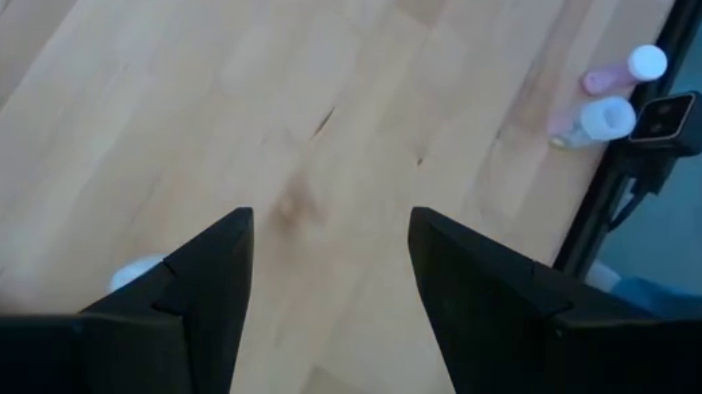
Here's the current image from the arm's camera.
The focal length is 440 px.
Pointing the fingers straight at the white cap at (646, 62) calls for a shift of 10.3 inches right and 0.4 inches up.
Distance from the fingertips to the bottle at (607, 78): 14.6 inches.
